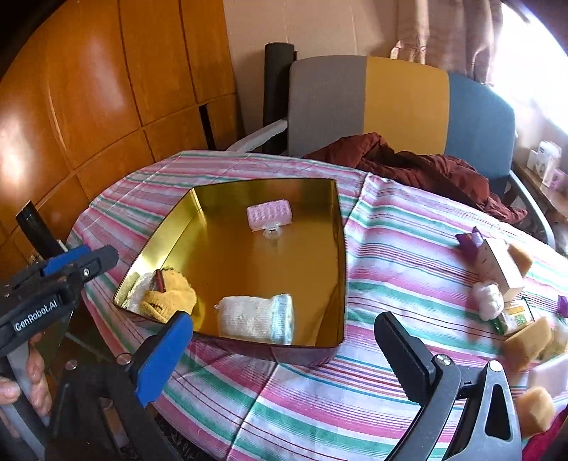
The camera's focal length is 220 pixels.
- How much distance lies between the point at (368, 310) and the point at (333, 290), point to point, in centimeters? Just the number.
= 5.0
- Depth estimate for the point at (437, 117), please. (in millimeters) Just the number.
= 607
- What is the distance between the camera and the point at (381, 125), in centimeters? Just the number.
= 75.9
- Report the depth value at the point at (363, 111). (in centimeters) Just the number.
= 76.2
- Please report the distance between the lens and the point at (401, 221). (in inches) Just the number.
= 13.1
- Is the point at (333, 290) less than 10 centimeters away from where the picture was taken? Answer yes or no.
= no
